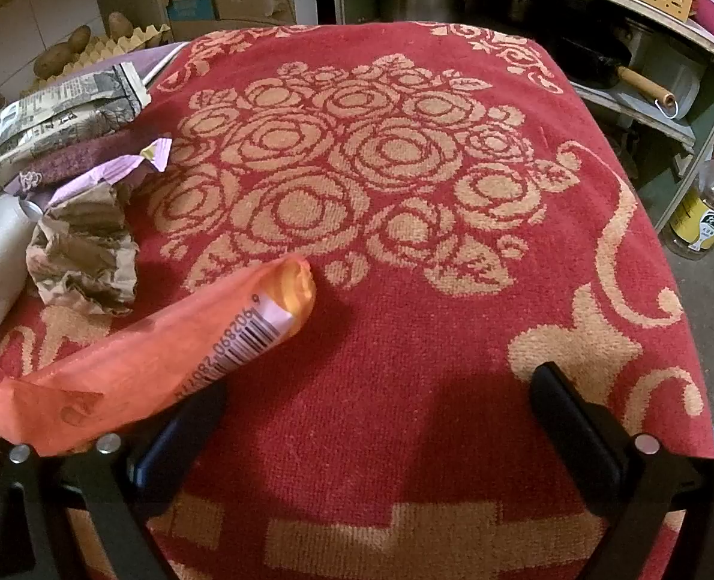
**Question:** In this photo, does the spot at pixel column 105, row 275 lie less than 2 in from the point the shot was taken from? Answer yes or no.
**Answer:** No.

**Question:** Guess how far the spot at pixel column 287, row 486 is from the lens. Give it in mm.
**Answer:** Roughly 97 mm from the viewpoint.

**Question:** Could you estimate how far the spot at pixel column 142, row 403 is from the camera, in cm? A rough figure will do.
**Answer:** Depth: 9 cm.

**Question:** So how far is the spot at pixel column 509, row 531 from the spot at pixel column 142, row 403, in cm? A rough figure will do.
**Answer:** Close to 11 cm.

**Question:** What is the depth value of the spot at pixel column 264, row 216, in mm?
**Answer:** Somewhere near 153 mm.

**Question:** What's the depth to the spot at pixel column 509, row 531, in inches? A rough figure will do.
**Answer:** I'd estimate 3 in.

